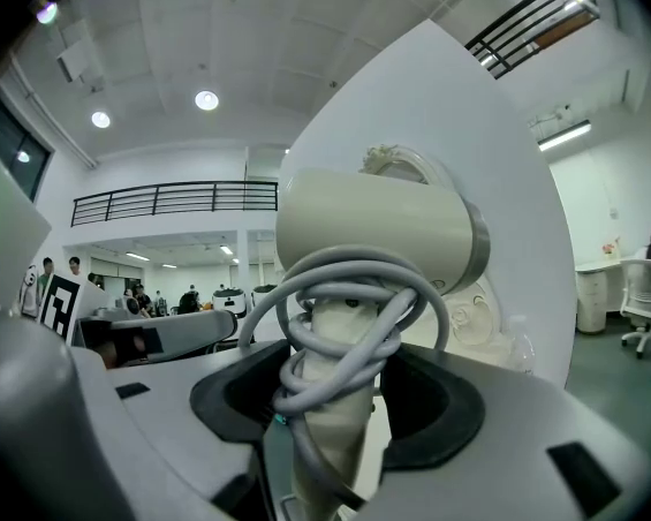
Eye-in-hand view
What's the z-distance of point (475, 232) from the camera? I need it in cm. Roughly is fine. around 8 centimeters
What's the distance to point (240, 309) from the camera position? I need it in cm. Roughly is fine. around 260 centimeters
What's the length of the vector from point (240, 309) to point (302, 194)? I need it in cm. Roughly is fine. around 297 centimeters
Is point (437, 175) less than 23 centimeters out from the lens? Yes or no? no
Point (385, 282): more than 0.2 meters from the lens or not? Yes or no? no
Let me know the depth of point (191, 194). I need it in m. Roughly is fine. around 3.31 meters
